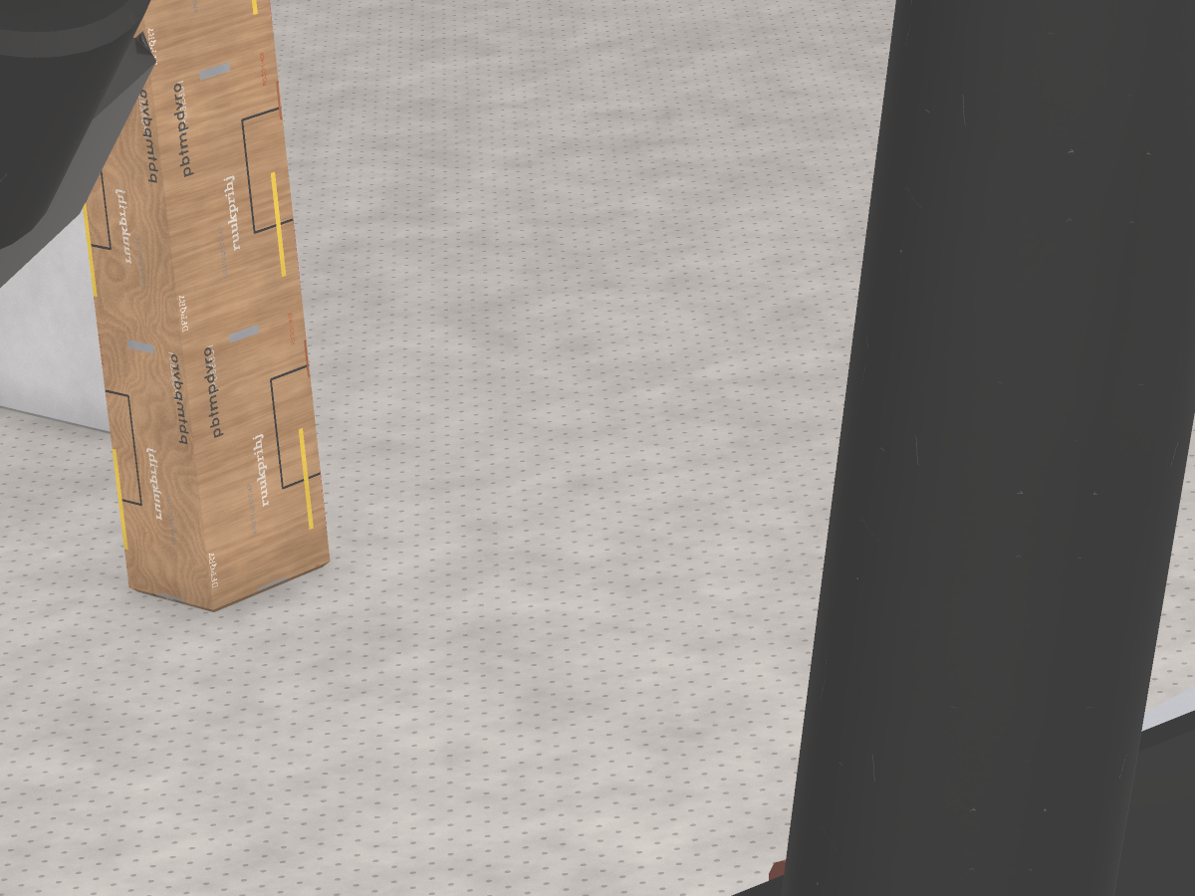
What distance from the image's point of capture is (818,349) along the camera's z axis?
12.332 feet

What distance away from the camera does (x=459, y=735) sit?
302.7 cm

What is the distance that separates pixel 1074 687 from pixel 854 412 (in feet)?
0.162

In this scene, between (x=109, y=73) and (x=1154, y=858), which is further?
(x=1154, y=858)

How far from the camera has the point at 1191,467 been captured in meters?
3.409

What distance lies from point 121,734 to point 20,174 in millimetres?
2301

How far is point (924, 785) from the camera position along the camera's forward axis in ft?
2.162

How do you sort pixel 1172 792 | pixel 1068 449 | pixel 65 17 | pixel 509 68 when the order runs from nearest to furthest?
pixel 1068 449 < pixel 65 17 < pixel 1172 792 < pixel 509 68

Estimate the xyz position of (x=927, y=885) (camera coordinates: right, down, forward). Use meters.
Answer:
(0.047, 0.063, 0.665)

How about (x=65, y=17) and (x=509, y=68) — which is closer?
(x=65, y=17)

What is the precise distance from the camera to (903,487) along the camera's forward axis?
64.3 cm

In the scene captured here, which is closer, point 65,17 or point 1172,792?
point 65,17

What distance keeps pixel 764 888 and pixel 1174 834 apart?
0.115 metres

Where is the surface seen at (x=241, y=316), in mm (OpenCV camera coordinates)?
(-249, -92, 3257)

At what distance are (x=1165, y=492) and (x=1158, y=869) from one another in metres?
0.401

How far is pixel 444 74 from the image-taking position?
4762 millimetres

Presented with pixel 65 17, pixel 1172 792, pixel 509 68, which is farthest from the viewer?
pixel 509 68

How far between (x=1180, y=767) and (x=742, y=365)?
2705 millimetres

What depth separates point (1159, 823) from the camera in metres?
1.033

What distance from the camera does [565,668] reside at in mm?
3126

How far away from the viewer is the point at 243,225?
324.4cm

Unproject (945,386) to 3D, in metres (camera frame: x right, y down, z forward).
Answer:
(0.047, -0.008, 0.632)

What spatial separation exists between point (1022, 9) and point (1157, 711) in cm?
77.8
